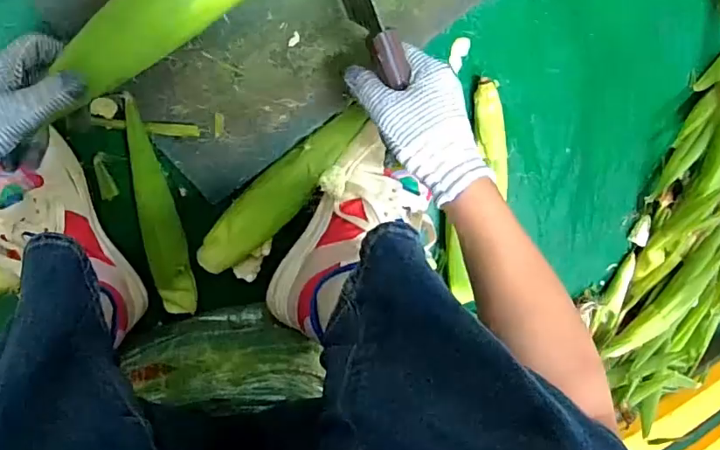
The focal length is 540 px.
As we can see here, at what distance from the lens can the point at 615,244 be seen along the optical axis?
757 mm

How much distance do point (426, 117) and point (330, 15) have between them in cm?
13.7

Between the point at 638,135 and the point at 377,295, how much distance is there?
50.9 centimetres

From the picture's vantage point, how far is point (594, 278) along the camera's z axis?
0.780 meters

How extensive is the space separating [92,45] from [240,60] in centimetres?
14.5

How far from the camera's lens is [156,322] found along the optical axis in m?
0.555

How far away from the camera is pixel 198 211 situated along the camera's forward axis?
1.643 ft

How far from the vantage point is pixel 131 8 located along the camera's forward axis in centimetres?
31.7

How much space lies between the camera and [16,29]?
0.360 meters

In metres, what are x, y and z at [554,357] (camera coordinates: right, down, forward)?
(0.130, 0.092, 0.338)

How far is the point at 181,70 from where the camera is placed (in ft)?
1.380

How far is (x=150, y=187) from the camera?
1.487 feet

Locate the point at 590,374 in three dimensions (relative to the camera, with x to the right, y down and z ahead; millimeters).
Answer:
(158, 108, 338)

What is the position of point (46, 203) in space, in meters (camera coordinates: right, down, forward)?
(-0.258, -0.008, 0.394)

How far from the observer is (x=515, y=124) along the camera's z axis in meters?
0.589

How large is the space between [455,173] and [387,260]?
0.087 meters
